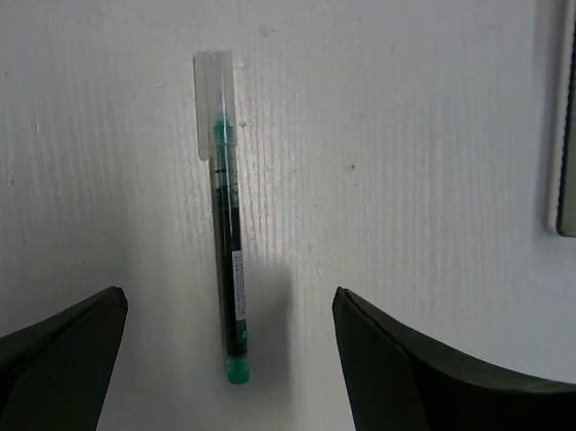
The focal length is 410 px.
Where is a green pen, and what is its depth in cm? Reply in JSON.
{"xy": [215, 77], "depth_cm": 17.0}
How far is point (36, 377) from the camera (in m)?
0.088
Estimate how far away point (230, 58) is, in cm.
17.1
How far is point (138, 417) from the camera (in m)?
0.176
